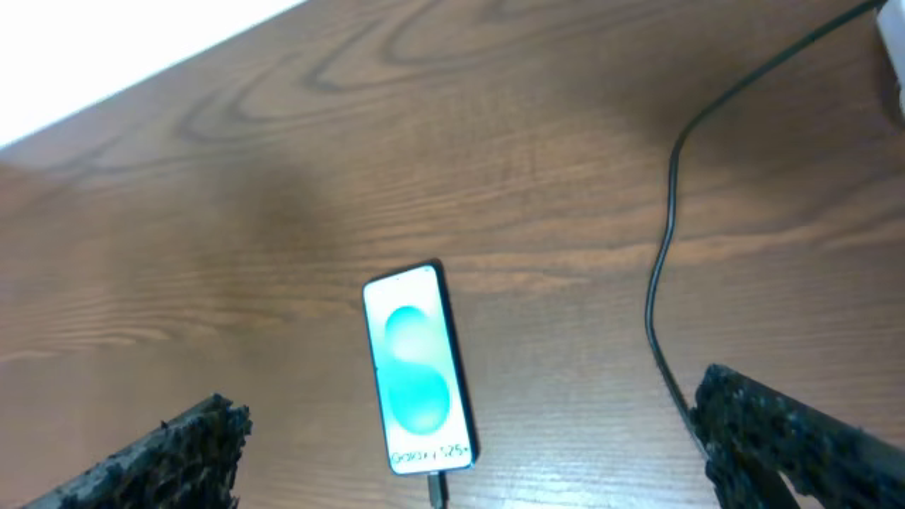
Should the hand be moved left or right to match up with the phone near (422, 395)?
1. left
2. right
1. left
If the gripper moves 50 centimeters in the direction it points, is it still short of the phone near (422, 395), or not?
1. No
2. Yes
1. No
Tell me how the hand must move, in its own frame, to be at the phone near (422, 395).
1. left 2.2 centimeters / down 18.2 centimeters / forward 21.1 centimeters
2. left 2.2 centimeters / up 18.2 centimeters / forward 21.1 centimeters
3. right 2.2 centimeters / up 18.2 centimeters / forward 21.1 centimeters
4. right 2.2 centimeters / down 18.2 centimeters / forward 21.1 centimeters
1. left 2.2 centimeters / down 18.2 centimeters / forward 21.1 centimeters
